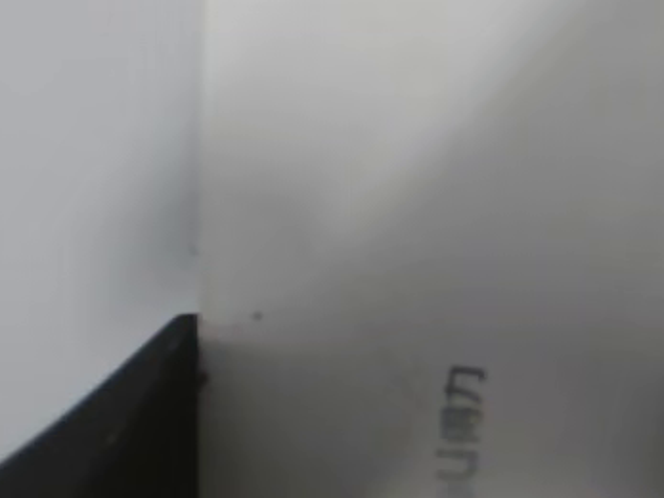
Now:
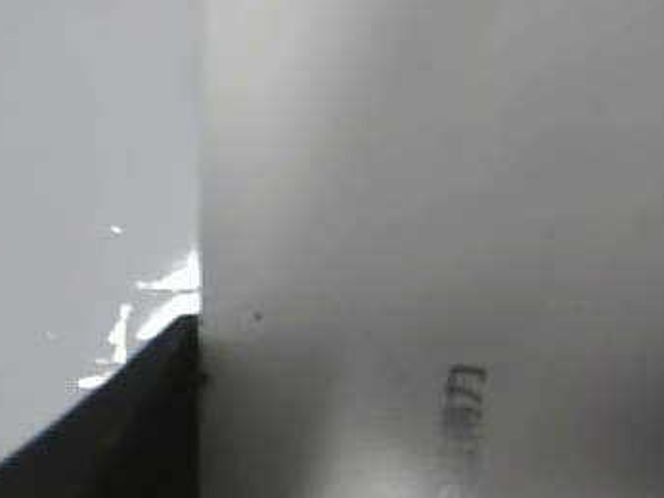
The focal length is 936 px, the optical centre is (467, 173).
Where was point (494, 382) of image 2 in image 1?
moved
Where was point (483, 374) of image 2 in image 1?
moved
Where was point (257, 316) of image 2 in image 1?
moved
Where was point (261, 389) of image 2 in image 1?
moved
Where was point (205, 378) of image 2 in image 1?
on the gripper
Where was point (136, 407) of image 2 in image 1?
on the gripper
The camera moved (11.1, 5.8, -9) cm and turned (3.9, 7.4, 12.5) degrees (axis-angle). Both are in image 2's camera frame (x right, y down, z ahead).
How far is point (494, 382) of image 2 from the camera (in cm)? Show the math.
Same point in image 1: it moved, so can't triangulate
Estimated depth: about 10.1 cm
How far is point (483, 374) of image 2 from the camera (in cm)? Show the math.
Same point in image 1: it moved, so can't triangulate
Estimated depth: about 10.1 cm
